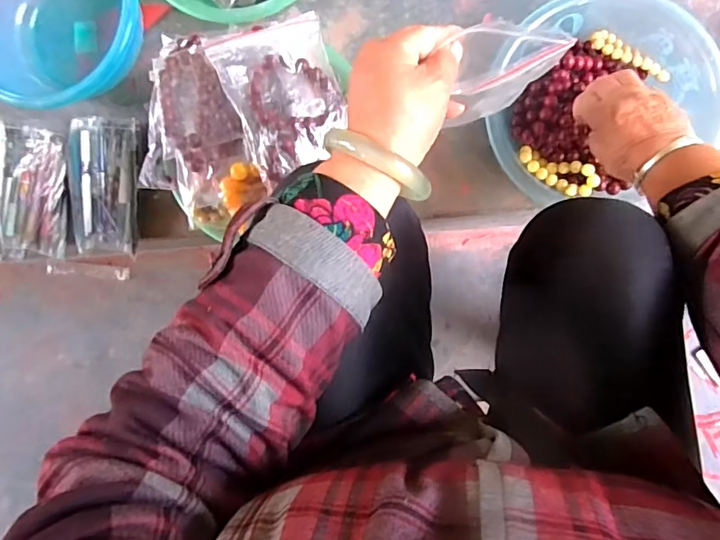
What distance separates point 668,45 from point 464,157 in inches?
9.61

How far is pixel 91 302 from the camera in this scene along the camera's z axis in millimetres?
871

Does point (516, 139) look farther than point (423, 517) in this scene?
Yes

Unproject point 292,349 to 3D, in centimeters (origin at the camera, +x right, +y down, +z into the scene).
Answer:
(-3.7, 4.4, 28.6)

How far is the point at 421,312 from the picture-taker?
1.405 feet

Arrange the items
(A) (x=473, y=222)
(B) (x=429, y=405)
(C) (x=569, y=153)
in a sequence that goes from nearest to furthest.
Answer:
1. (B) (x=429, y=405)
2. (C) (x=569, y=153)
3. (A) (x=473, y=222)

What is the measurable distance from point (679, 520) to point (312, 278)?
20.7 centimetres

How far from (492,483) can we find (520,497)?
0.013 m

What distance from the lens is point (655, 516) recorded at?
0.217 m

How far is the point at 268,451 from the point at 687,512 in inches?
8.44

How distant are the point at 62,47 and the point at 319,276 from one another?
1.936 feet

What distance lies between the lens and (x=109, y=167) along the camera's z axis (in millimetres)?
619

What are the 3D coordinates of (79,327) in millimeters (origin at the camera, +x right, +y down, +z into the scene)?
(-481, 96, 896)

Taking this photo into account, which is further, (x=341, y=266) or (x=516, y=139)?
(x=516, y=139)

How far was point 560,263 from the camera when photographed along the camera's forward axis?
0.364 meters

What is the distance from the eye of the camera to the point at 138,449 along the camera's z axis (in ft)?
0.869

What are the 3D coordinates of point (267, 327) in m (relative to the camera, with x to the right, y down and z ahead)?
(-0.050, 0.031, 0.281)

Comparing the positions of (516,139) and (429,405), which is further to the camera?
(516,139)

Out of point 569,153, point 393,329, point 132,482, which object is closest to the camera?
point 132,482

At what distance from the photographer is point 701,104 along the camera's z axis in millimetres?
512

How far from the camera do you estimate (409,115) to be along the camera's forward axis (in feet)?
0.960

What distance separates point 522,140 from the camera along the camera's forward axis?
1.803 ft

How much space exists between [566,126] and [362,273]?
1.159 ft
